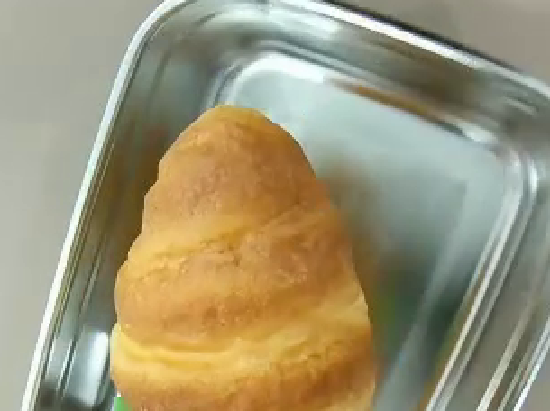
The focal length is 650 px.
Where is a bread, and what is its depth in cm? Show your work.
Pixel: (238, 347)
Opposite edges: (111, 367), (374, 384)
Size in pixels = sqrt((374 - 111)^2 + (384 - 367)^2) = 264 px
Actual size ≈ 4.8 cm
Distance = focal length * actual size / size in pixels = 650 * 4.8 / 264 = 11.8 cm
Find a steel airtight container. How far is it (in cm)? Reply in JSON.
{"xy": [514, 238], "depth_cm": 19.4}
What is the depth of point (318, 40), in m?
0.18
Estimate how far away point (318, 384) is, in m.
0.11
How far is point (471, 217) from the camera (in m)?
0.20
